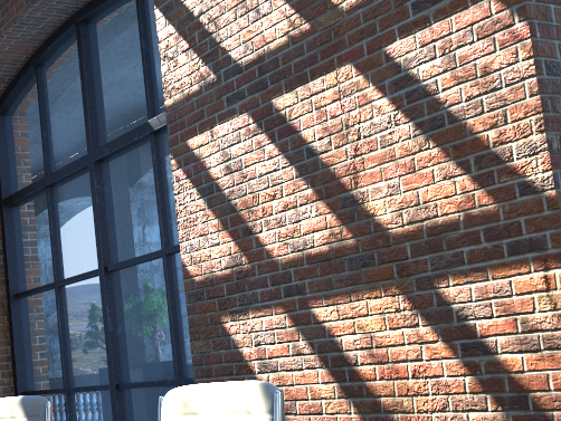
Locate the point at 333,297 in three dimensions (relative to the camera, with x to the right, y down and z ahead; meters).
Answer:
(0.23, 0.38, 4.30)

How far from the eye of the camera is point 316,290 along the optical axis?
4389mm

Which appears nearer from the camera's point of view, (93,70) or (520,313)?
(520,313)

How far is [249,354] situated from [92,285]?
275 cm

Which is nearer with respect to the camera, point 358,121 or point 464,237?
point 464,237

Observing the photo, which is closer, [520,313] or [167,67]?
[520,313]

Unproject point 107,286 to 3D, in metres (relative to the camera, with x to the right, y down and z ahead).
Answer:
(-1.23, 0.54, 6.96)

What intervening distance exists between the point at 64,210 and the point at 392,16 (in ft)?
14.1

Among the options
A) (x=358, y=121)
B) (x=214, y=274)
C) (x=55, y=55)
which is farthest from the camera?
(x=55, y=55)

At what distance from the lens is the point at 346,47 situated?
13.8ft

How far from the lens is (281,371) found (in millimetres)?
4604

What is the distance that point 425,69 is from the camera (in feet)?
12.6

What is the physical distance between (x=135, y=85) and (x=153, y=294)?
142 cm

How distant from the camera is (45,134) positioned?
785 centimetres

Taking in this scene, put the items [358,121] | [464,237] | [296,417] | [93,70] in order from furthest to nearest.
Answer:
[93,70]
[296,417]
[358,121]
[464,237]

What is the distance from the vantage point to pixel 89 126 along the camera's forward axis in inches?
280

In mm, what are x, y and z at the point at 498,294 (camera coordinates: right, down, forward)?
(769, 297, 3576)

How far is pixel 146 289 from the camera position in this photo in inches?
259

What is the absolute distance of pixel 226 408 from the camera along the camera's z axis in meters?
2.40

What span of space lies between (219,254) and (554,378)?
6.73 ft

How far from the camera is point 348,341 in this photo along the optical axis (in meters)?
4.22

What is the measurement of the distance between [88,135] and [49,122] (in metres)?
0.86

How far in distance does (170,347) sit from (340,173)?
99.8 inches
